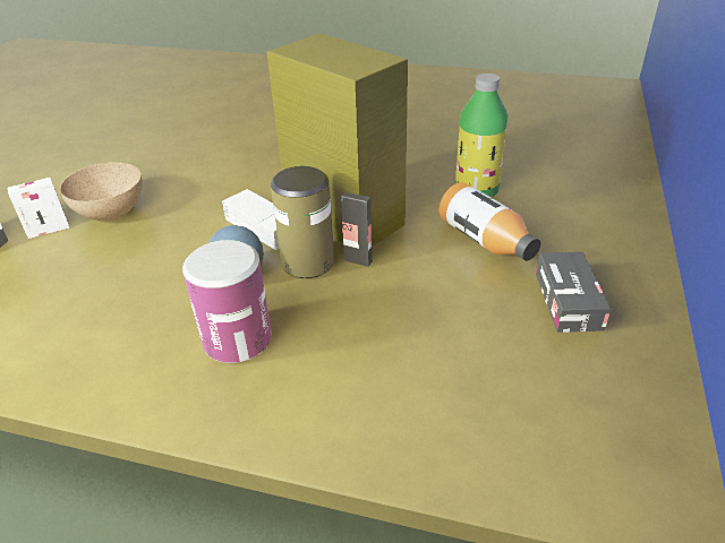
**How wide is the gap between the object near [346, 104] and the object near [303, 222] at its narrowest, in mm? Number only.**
26

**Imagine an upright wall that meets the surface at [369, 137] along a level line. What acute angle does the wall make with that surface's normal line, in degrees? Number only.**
90

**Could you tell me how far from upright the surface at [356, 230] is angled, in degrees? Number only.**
0

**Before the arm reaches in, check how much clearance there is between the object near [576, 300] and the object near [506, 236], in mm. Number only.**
13

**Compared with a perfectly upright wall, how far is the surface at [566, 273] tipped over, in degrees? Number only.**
90

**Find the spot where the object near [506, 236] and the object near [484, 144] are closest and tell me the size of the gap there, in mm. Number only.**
37

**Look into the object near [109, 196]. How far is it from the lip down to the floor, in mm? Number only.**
44

